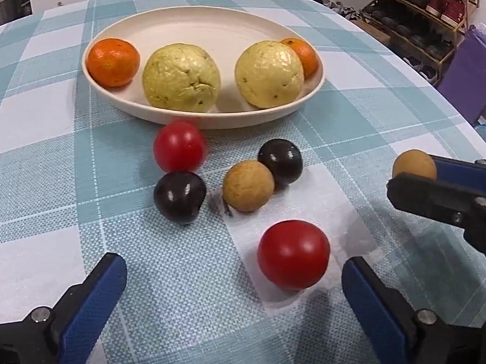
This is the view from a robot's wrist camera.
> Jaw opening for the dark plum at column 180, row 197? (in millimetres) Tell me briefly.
Probably around 28 millimetres.
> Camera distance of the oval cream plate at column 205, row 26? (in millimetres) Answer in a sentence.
That's 316 millimetres.
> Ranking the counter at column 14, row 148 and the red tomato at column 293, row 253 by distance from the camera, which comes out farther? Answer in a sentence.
The counter is the farther one.
